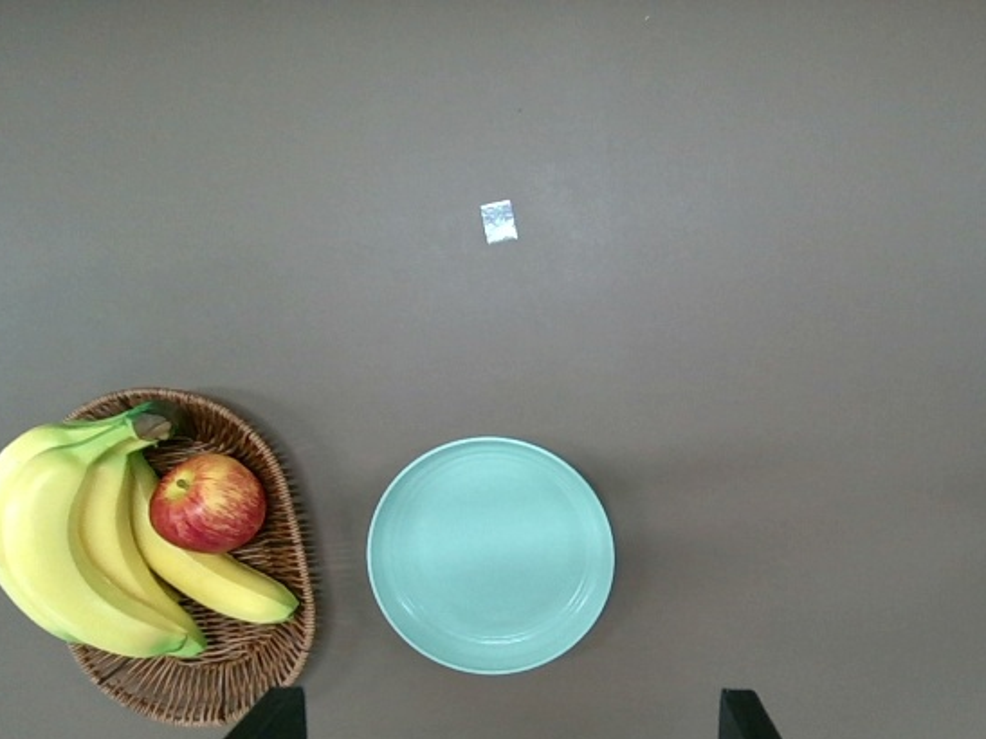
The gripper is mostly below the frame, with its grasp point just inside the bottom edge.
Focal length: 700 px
What's the along-axis gap between the gripper tips and the red apple, in centimeters? Digits only.
=> 33.4
From the fingertips, how far forward (along the gripper axis) is the plate at 491,539, in centimeters? Digits only.
=> 41.2
Camera view: the plate at 491,539 left or right of the gripper?
=> left
